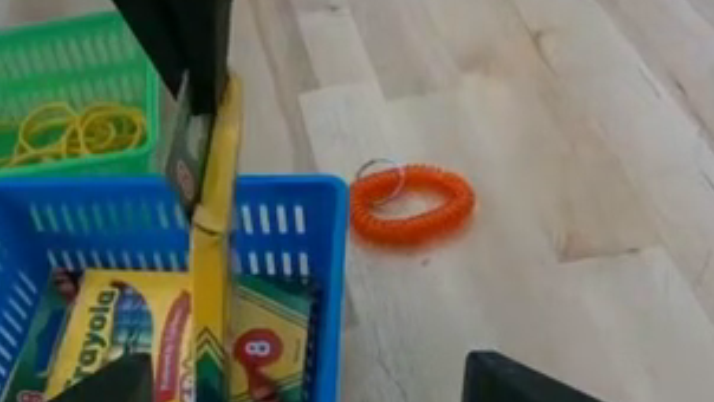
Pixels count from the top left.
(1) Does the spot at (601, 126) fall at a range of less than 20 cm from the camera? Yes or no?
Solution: No.
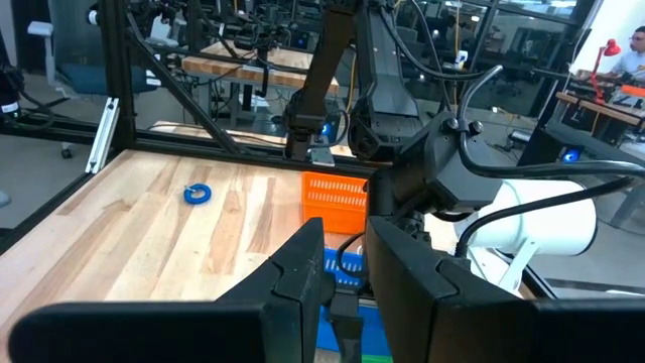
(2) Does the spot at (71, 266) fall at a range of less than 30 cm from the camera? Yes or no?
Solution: No.
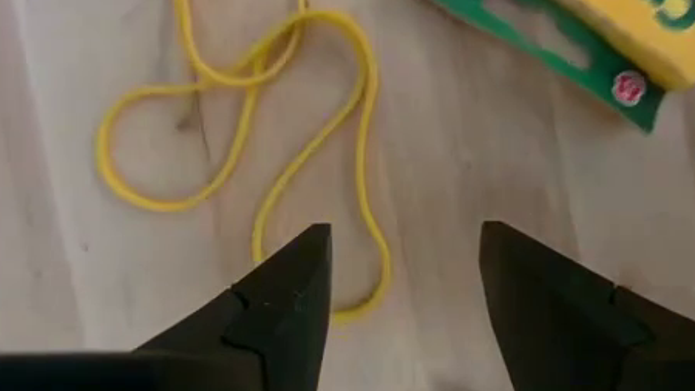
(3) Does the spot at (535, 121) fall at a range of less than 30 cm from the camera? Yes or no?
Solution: Yes.
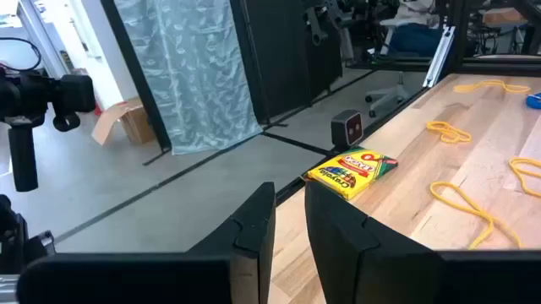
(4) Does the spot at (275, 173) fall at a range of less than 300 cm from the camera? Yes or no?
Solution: Yes.
